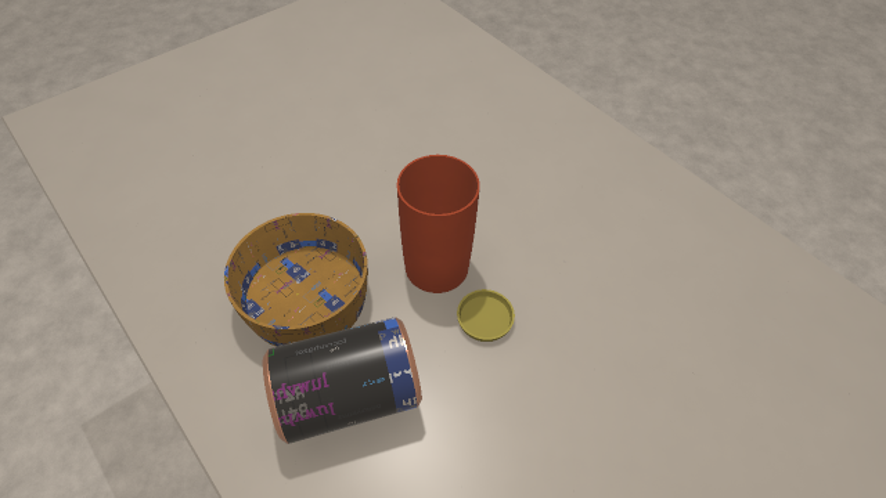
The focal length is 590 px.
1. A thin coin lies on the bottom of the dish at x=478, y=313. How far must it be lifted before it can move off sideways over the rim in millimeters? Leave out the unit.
7
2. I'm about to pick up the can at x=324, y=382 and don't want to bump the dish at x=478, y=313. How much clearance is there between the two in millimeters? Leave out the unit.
55
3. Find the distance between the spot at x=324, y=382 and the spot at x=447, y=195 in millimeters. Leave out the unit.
204
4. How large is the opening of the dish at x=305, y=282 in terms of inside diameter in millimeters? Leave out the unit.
117
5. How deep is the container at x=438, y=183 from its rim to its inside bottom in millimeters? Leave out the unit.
112
